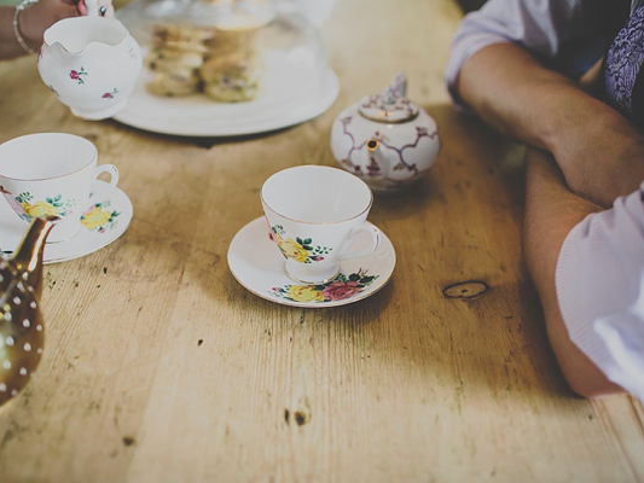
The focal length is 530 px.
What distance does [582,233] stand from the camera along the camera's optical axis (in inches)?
19.5

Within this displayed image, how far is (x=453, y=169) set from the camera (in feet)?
2.71

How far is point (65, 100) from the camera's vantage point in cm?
66

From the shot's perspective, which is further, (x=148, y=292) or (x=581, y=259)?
(x=148, y=292)

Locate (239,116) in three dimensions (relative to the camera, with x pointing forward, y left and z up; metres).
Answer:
(0.90, 0.14, 0.21)

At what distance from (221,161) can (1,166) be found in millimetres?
295

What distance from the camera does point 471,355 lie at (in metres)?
0.52

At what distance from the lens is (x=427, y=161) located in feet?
2.37

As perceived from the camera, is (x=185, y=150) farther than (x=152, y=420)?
Yes

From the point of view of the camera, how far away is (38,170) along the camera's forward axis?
634 mm

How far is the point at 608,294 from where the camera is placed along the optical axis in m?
0.45

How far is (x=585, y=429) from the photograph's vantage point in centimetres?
46

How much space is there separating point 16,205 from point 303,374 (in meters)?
0.36

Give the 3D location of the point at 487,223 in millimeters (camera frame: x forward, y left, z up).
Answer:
(707, -221, 23)

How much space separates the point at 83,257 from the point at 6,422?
0.22 meters

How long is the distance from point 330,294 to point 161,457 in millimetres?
226

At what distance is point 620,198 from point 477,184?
0.31m

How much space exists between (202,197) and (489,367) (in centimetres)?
43

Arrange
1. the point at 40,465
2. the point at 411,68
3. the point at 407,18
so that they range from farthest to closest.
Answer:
1. the point at 407,18
2. the point at 411,68
3. the point at 40,465

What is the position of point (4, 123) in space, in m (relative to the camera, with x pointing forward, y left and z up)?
(0.85, 0.51, 0.19)

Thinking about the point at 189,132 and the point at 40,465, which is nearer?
the point at 40,465

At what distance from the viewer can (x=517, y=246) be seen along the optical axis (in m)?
0.67

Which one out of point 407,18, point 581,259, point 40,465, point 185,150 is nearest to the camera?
point 40,465
